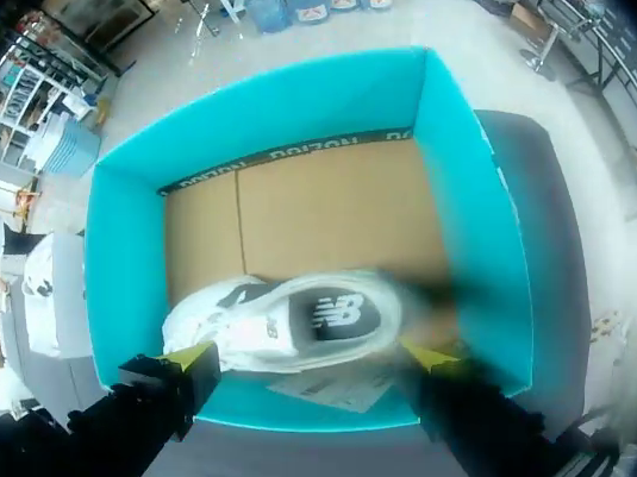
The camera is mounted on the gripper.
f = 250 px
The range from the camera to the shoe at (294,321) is 20.7 centimetres.
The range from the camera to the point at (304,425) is 13.4 centimetres.
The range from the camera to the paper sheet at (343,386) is 19.1 centimetres.
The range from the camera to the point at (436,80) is 17.6 centimetres.
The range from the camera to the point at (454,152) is 19.7 centimetres.
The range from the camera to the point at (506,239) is 14.1 centimetres.
